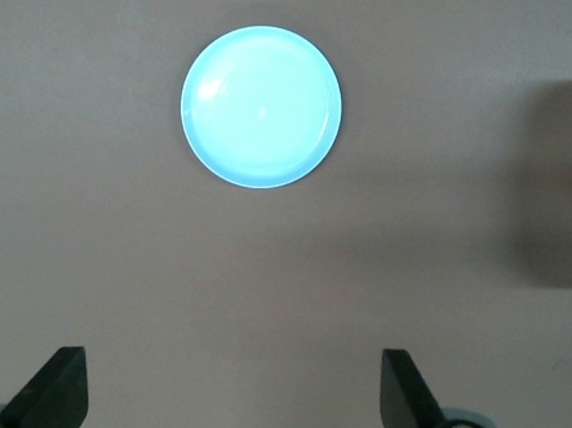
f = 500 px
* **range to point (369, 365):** 65.5 centimeters
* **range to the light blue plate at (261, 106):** 58.3 centimeters
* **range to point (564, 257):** 64.1 centimeters
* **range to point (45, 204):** 59.8 centimeters
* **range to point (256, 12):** 56.9 centimeters
